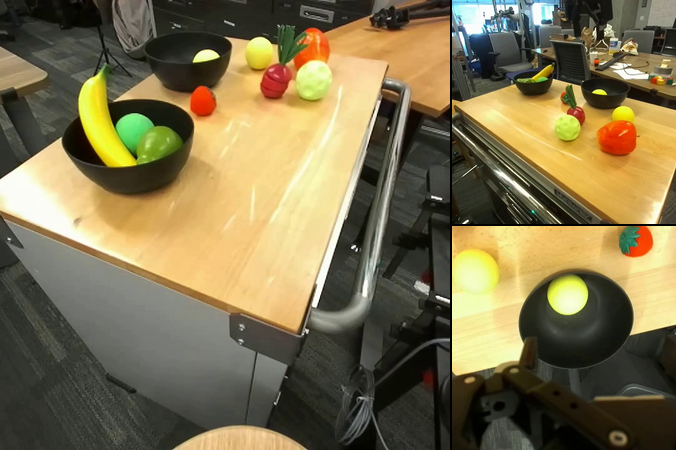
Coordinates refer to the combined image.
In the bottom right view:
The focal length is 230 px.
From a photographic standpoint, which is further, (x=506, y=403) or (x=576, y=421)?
(x=506, y=403)

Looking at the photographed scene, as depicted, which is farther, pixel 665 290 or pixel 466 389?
pixel 665 290

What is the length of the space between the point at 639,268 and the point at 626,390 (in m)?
0.93

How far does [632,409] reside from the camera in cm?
8.7

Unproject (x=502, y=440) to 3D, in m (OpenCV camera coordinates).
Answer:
(-0.568, 0.949, 2.117)

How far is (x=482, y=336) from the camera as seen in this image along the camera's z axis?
41.6 centimetres

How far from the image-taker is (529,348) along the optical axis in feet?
0.45

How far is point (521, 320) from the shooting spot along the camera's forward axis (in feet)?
1.07

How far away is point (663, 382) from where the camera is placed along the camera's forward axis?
4.723 ft

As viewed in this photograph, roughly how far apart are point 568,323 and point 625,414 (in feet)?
1.07

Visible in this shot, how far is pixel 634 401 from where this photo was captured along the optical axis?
92mm

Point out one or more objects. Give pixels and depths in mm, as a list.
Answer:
- yellow ball (568, 295): 315 mm
- small red fruit (642, 242): 292 mm
- black bowl (582, 351): 401 mm

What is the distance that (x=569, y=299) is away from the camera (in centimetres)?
31.7

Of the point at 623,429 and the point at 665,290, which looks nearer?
the point at 623,429

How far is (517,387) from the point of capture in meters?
0.10

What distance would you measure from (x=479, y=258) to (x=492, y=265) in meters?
0.02

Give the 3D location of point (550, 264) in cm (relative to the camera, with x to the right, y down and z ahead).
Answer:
(-2.0, -11.1, 34.5)

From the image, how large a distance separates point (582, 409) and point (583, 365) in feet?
1.00
